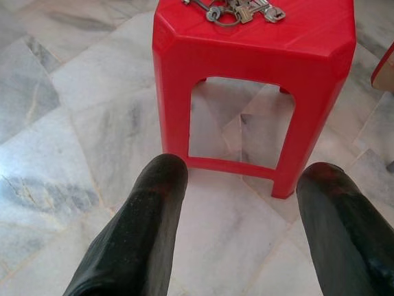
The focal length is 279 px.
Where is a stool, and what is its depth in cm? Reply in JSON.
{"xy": [254, 49], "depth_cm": 34.2}
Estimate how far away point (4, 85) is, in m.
0.859
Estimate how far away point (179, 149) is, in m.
0.586
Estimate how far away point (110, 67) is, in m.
0.890
